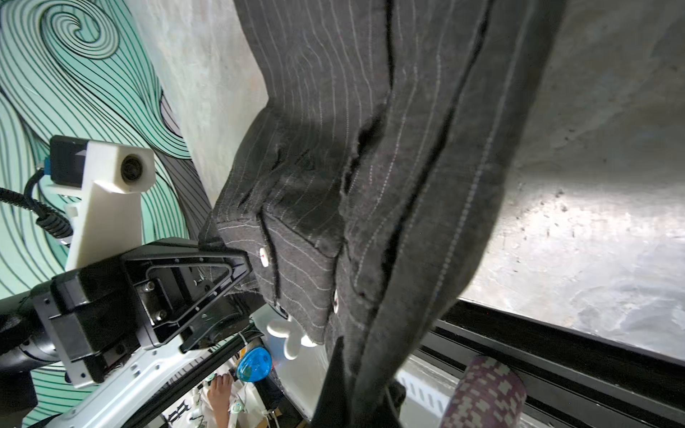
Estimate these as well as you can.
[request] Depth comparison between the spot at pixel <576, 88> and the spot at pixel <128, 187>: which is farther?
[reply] the spot at pixel <128, 187>
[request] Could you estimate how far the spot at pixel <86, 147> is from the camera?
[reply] 15.9 cm
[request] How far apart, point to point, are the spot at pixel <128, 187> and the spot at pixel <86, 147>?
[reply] 3.0 cm
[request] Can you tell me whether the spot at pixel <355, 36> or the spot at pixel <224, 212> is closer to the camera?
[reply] the spot at pixel <355, 36>
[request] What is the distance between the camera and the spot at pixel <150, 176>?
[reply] 19.2 cm
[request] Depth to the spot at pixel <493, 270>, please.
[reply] 15.9 cm
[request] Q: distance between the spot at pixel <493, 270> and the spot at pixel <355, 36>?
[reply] 16.2 cm
